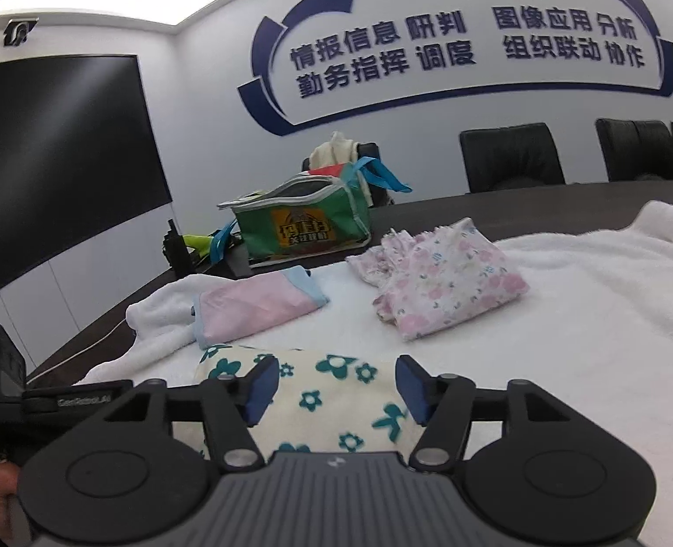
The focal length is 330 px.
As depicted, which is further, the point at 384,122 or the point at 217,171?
the point at 217,171

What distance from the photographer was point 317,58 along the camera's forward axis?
2147 mm

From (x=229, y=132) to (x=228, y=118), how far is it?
0.132 m

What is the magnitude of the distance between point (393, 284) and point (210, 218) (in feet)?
8.700

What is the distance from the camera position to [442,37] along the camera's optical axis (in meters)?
1.855

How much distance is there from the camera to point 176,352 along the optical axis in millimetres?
414

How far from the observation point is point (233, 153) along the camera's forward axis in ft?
8.579

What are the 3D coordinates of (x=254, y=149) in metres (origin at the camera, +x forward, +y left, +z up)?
(2.567, 0.690, 1.048)

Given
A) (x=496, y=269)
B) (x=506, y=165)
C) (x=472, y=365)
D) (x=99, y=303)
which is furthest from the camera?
(x=99, y=303)

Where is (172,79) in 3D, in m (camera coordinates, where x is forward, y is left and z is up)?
(2.277, 1.462, 1.743)

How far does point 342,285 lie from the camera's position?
48.1 centimetres

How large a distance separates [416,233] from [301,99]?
7.091ft

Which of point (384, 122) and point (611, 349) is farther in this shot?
point (384, 122)

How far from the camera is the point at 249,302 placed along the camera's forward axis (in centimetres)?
43.6

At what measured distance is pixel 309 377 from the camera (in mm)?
202

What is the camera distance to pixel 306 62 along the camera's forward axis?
2175 mm

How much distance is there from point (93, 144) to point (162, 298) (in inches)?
76.90
